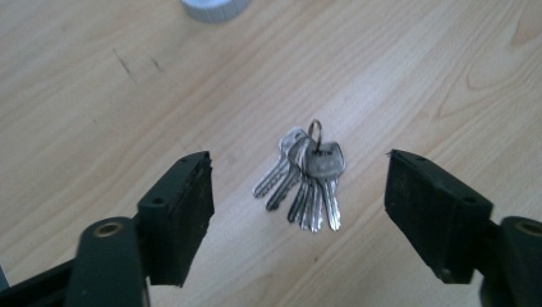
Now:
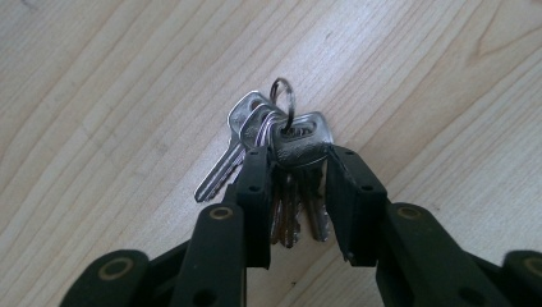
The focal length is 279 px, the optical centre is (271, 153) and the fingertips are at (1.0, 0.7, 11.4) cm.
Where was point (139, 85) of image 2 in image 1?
[222, 119]
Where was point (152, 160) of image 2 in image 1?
[225, 167]
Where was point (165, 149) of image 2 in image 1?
[234, 160]
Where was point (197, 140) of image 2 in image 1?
[257, 155]
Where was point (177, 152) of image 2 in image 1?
[242, 163]
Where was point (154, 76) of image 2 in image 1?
[232, 114]
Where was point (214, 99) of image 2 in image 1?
[271, 130]
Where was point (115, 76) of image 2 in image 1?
[207, 112]
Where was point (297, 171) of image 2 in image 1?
[320, 179]
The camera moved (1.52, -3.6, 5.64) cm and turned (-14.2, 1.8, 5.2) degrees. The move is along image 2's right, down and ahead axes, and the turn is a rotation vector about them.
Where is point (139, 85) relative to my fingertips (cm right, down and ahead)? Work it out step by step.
Match in image 1: (222, 119)
Lens distortion: small
Corrected for the turn = (222, 119) rotated by (14.2, -1.8, -5.2) degrees = (203, 50)
Shift in x = 203 - 139 = 64 px
Pixels from centre = 203 - 271 = -68 px
Depth = (focal length × move right - pixels from centre × move ahead) / shift = (279 × 1.52 - (-68) × 5.64) / 64 = (424.08 - (-383.52)) / 64 = 807.6 / 64 = 12.6 cm
Right of the camera = (x - centre x) × depth / focal length = (139 - 271) × 12.6 / 279 = -6.0 cm
Down from the camera = (y - centre y) × depth / focal length = (85 - 153) × 12.6 / 279 = -3.1 cm
Offset = (right, down, depth) - fingertips = (-6.0, -3.1, 12.6) - (1.0, 0.7, 11.4) = (-7.0, -3.8, 1.2) cm
If I closed now, would that point be between the fingertips? no
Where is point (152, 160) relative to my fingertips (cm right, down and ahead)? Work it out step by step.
Match in image 1: (225, 167)
Lens distortion: small
Corrected for the turn = (225, 167) rotated by (14.2, -1.8, -5.2) degrees = (213, 102)
Shift in x = 213 - 152 = 61 px
Pixels from centre = 213 - 271 = -58 px
Depth = (focal length × move right - pixels from centre × move ahead) / shift = (279 × 1.52 - (-58) × 5.64) / 61 = (424.08 - (-327.12)) / 61 = 751.2 / 61 = 12.3 cm
Right of the camera = (x - centre x) × depth / focal length = (152 - 271) × 12.3 / 279 = -5.2 cm
Down from the camera = (y - centre y) × depth / focal length = (160 - 153) × 12.3 / 279 = 0.3 cm
Offset = (right, down, depth) - fingertips = (-5.2, 0.3, 12.3) - (1.0, 0.7, 11.4) = (-6.2, -0.4, 0.9) cm
If I closed now, would that point be between the fingertips? no
